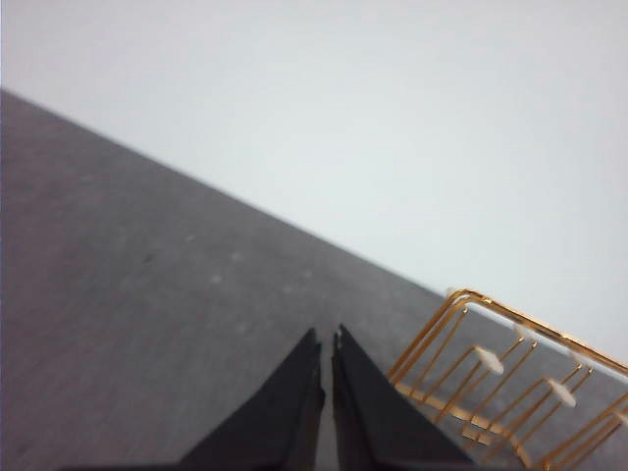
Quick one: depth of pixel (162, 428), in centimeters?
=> 33.2 centimetres.
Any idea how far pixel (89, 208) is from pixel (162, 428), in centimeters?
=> 31.2 centimetres.
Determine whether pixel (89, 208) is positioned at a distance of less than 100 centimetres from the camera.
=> Yes.
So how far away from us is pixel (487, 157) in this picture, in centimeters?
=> 74.9 centimetres.
